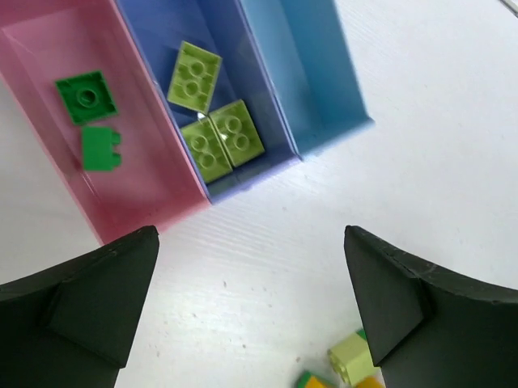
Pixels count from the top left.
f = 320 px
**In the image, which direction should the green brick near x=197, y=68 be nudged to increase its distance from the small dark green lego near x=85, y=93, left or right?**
right

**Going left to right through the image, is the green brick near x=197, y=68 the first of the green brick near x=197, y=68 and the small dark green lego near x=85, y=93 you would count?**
no

